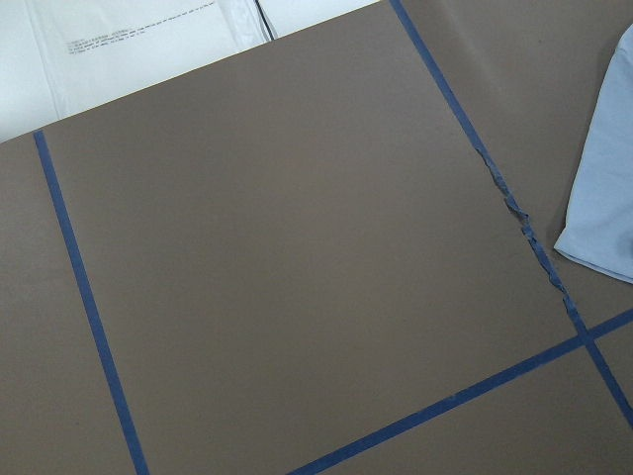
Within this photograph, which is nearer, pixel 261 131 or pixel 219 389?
pixel 219 389

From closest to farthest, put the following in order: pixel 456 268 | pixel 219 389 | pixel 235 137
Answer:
pixel 219 389 < pixel 456 268 < pixel 235 137

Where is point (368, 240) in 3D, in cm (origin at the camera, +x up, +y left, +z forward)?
(-0.1, -4.9, 43.9)

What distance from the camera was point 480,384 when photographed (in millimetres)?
406

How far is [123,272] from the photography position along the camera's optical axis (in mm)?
432

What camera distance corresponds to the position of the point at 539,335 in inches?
16.39

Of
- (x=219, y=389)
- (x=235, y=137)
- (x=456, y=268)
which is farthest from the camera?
(x=235, y=137)

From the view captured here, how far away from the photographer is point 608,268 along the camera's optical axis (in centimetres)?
43.1

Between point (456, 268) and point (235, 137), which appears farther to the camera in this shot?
point (235, 137)

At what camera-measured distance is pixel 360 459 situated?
15.41 inches

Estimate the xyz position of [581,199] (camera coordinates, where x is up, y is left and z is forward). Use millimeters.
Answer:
(40, -258, 448)

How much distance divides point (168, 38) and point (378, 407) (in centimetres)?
53.0

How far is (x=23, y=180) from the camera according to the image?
17.90 inches

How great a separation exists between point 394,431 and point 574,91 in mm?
387

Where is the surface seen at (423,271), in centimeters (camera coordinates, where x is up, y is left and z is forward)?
(-2.9, -10.0, 43.1)

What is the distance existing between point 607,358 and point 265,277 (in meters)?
0.318

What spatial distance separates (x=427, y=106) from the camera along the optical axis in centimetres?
47.4

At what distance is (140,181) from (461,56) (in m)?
0.356

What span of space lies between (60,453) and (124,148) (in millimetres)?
285

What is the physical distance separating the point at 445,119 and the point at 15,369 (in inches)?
18.56

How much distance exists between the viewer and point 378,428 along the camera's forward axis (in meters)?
0.398

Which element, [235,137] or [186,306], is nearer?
[186,306]

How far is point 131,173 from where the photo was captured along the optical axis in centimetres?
45.6
